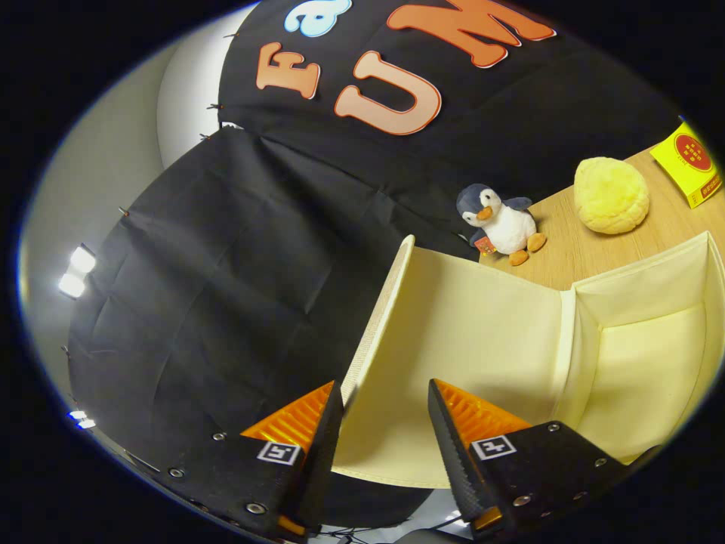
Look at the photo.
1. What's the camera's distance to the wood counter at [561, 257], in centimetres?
Roughly 39.8 centimetres
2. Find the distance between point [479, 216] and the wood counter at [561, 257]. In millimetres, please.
Roughly 209 millimetres
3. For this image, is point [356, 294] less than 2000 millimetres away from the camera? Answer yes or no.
Yes
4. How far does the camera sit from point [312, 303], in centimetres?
Roughly 78.0 centimetres
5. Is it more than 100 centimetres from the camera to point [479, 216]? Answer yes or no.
No
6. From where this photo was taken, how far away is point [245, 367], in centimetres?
Roughly 65.9 centimetres
